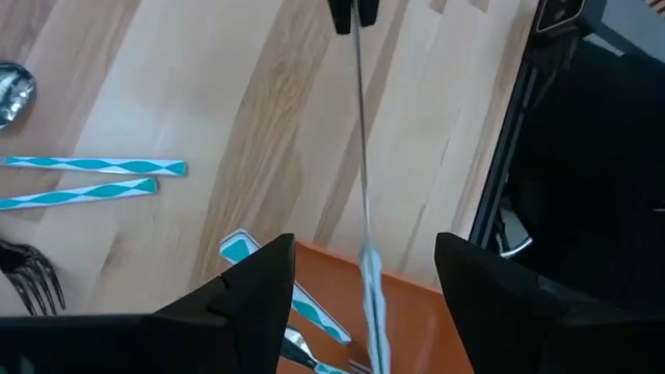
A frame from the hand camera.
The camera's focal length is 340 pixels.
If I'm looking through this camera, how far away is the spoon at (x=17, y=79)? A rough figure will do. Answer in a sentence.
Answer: The image puts the spoon at (x=17, y=79) at a depth of 8 inches.
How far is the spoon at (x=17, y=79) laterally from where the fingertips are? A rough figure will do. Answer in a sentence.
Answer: Seen from the wrist camera, the spoon at (x=17, y=79) is offset from the fingertips by 8 inches to the left.
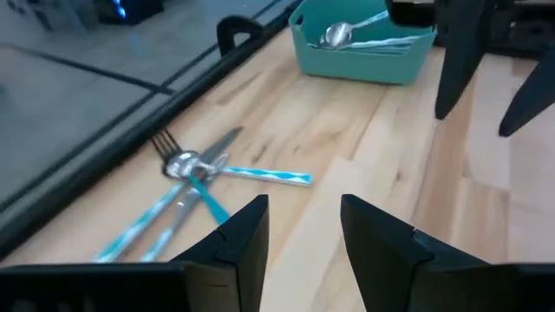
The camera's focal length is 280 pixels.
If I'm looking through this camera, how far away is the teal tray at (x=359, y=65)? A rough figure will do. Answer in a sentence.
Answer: The image puts the teal tray at (x=359, y=65) at a depth of 16 inches.
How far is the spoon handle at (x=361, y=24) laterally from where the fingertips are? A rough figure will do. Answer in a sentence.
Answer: Seen from the wrist camera, the spoon handle at (x=361, y=24) is offset from the fingertips by 4 inches to the right.
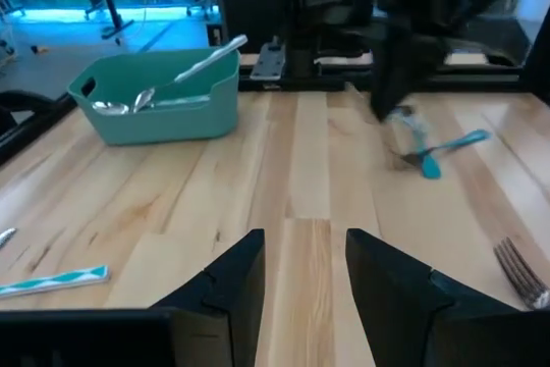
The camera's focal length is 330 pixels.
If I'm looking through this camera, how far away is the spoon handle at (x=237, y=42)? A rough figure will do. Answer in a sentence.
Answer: The image puts the spoon handle at (x=237, y=42) at a depth of 18 inches.
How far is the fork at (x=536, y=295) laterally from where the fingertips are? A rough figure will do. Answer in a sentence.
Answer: Seen from the wrist camera, the fork at (x=536, y=295) is offset from the fingertips by 7 inches to the right.
